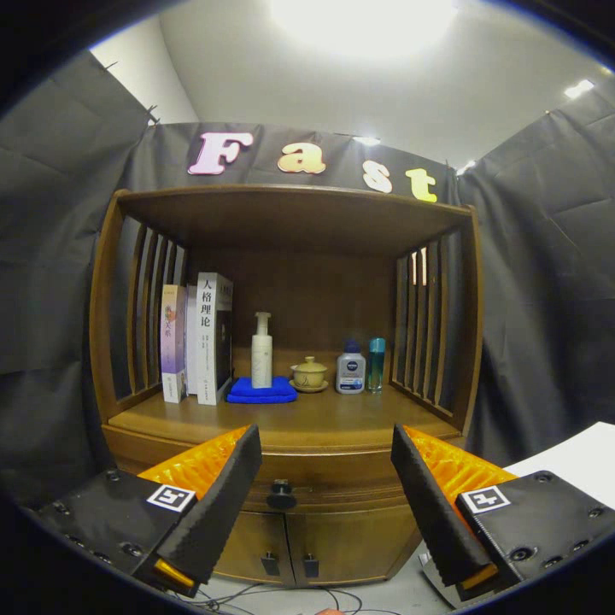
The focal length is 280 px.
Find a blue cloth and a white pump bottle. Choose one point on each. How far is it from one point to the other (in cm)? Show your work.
Blue cloth: at (280, 394), depth ≈ 50.4 cm
White pump bottle: at (261, 340), depth ≈ 55.7 cm
Difference in the image plane ≈ 12.2 cm
Depth difference = 55.7 - 50.4 = 5.3 cm
Total distance = √(difference in the image plane² + depth difference²) = √(12.2² + 5.3²) = 13.3 cm
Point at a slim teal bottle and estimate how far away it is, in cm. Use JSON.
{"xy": [375, 361], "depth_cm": 60.8}
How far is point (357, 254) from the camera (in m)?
0.675
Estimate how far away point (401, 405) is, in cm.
50.6
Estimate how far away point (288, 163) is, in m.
1.041
